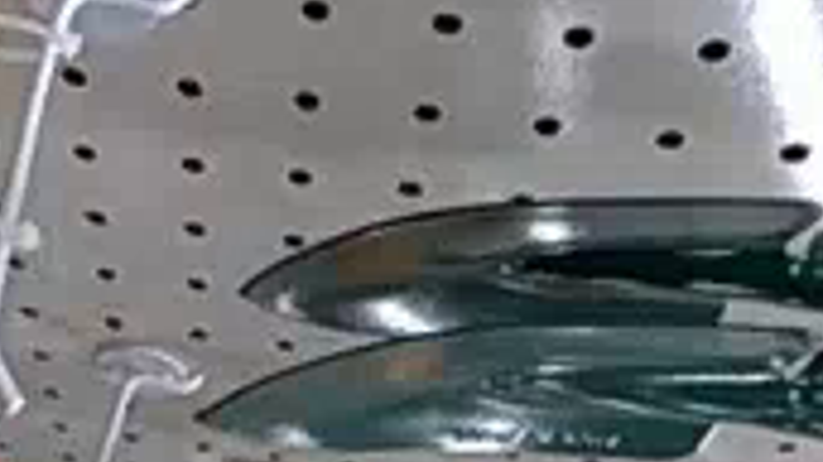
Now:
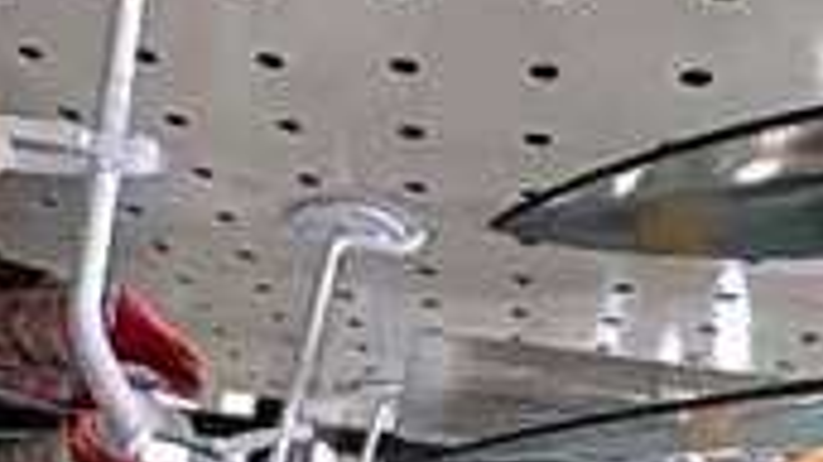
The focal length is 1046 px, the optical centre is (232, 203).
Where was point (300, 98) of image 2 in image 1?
[116, 251]
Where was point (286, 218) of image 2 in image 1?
[90, 360]
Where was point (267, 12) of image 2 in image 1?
[99, 180]
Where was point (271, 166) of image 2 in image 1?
[86, 309]
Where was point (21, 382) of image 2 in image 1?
out of view
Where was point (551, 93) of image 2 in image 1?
hidden
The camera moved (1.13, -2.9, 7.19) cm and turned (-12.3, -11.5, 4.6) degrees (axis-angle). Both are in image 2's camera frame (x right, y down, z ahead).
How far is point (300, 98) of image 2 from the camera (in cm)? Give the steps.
Same point in image 1: (116, 251)
Lens distortion: small
With the camera's turn undone = (116, 251) rotated by (12.3, 11.5, -4.6) degrees = (322, 25)
Shift in y = 25 - 98 = -73 px
Pixels from centre = 25 - 203 = -178 px
Depth = (focal length * move down - pixels from centre * move ahead) / shift = (1046 * (-2.9) - (-178) * 7.19) / (-73) = (-3033.4 - (-1279.82)) / (-73) = -1753.58 / (-73) = 24.0 cm
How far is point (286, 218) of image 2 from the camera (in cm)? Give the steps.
Same point in image 1: (90, 360)
Lens distortion: small
With the camera's turn undone = (90, 360) rotated by (12.3, 11.5, -4.6) degrees = (306, 136)
Shift in y = 136 - 218 = -82 px
Pixels from centre = 136 - 203 = -67 px
Depth = (focal length * move down - pixels from centre * move ahead) / shift = (1046 * (-2.9) - (-67) * 7.19) / (-82) = (-3033.4 - (-481.73)) / (-82) = -2551.67 / (-82) = 31.1 cm
